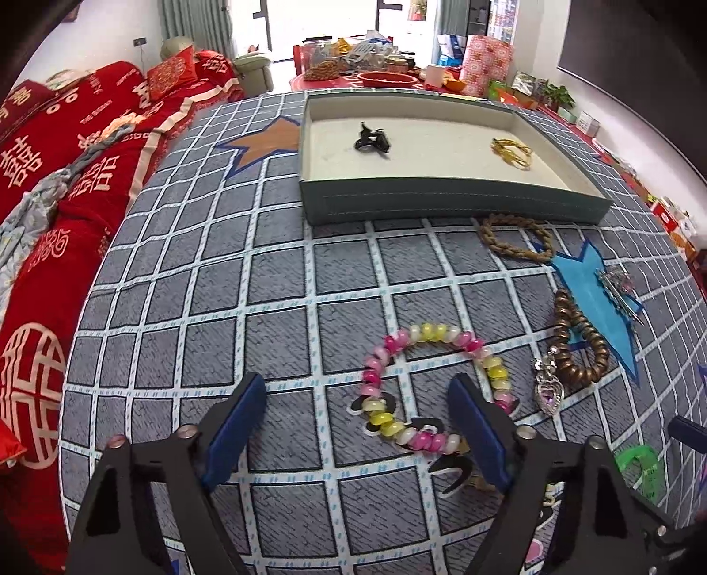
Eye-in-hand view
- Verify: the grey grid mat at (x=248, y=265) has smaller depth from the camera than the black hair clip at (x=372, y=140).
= yes
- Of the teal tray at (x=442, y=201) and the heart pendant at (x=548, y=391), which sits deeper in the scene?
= teal tray
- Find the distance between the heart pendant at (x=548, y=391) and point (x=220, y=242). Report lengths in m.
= 0.220
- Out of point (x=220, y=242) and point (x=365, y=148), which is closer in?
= point (x=220, y=242)
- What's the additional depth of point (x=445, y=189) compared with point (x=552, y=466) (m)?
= 0.103
